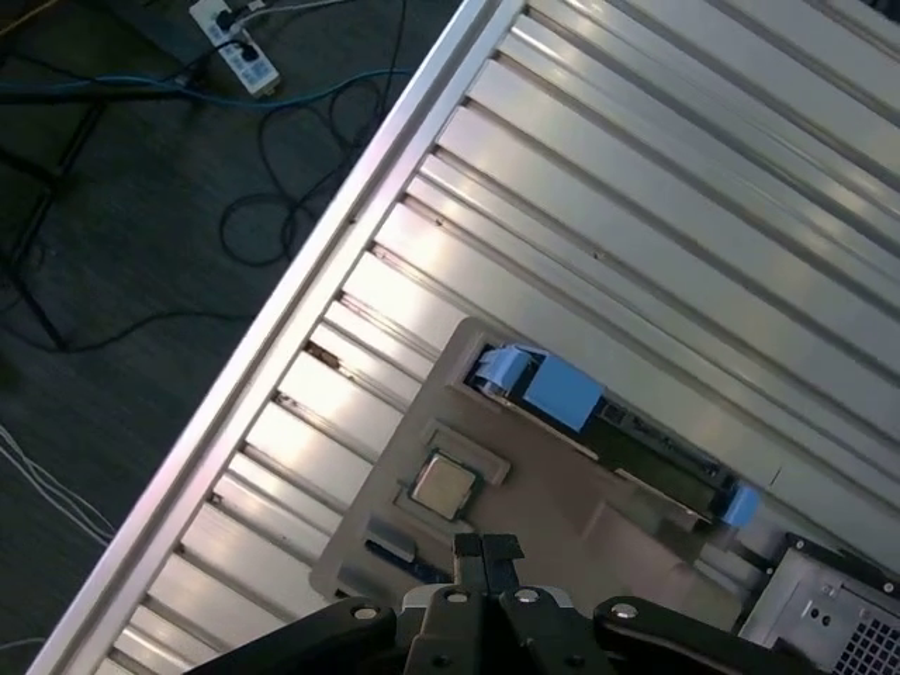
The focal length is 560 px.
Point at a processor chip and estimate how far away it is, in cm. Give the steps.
Location: (445, 484)
Endpoints: (420, 472), (467, 500)
Apparent span = √((467 − 420)² + (500 − 472)²) = 55 px
True span ≈ 3.5 cm
Distance from the camera = focal length × true span / apparent span = 560 × 3.5 / 55 = 35.6 cm
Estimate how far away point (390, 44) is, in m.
1.236
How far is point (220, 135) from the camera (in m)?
1.213
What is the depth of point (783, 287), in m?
0.386
